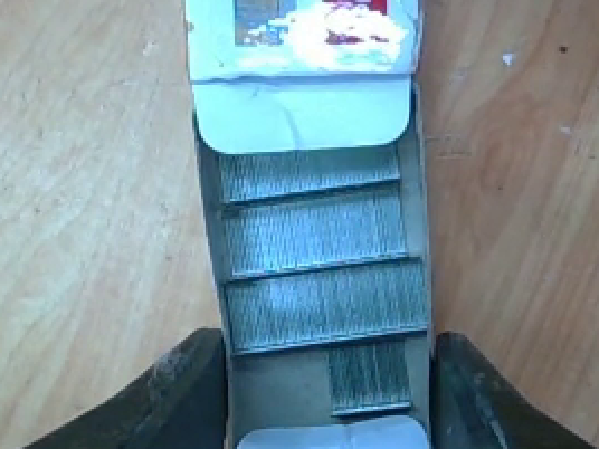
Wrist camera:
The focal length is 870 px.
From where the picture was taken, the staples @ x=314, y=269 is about 149 mm away.
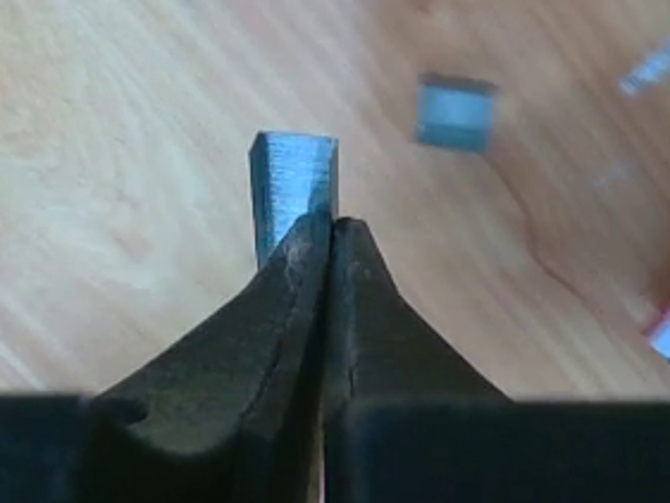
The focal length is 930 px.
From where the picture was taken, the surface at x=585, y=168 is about 177 mm away.
